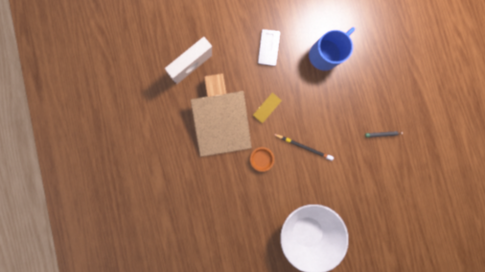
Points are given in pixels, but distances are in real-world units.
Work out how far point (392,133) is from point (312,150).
19 cm.

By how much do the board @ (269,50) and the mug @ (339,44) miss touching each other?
8 cm.

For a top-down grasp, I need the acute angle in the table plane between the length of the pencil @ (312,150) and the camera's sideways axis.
23 degrees.

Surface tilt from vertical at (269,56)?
90 degrees.

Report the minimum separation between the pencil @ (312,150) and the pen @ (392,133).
9 cm.

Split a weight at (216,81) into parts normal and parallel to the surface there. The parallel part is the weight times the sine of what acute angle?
0 degrees.

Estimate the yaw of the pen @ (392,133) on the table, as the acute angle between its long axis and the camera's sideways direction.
4 degrees.

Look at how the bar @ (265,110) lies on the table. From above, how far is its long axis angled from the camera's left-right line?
49 degrees.

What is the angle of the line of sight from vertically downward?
5 degrees.

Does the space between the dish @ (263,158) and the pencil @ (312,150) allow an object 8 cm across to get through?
No.

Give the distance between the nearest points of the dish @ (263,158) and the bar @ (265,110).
6 cm.

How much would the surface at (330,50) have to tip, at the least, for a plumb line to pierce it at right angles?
0 degrees.

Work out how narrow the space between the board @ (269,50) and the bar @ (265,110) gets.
7 cm.

